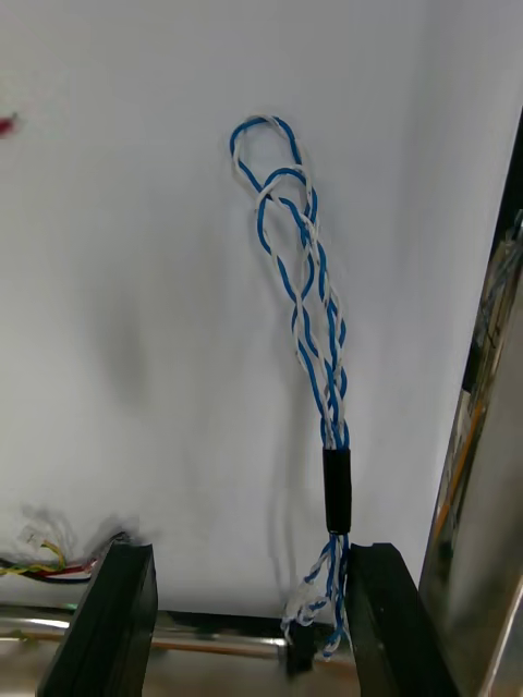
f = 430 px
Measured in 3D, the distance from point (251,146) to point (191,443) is three inches.
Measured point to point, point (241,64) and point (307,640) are seven inches apart.
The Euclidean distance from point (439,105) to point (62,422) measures five inches.
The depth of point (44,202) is four inches.
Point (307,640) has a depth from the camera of six inches.
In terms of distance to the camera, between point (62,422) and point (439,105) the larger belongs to point (62,422).
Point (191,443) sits five inches from the camera.
